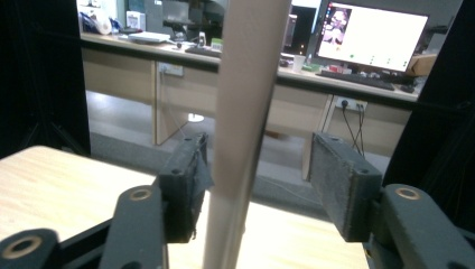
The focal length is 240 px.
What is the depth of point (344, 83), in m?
1.316
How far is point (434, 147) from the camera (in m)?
1.033
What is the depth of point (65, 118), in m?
1.307
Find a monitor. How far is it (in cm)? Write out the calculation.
Location: (370, 36)
Opposite edges: (322, 27), (415, 44)
Span in pixels = sqrt((415 - 322)^2 + (44 - 27)^2) = 95 px
True span ≈ 58.8 cm
Distance = focal length * true span / span in pixels = 240 * 58.8 / 95 = 148.5 cm
